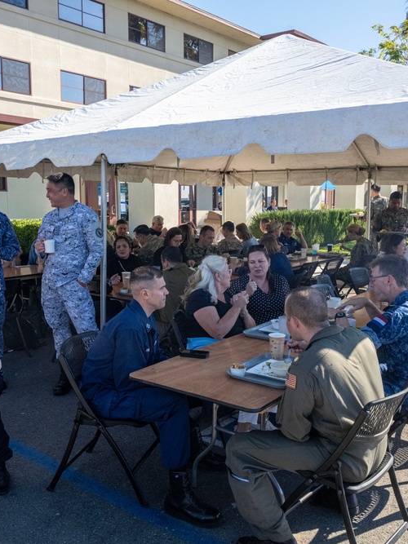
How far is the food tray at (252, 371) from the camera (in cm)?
289.1
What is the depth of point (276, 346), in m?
3.184
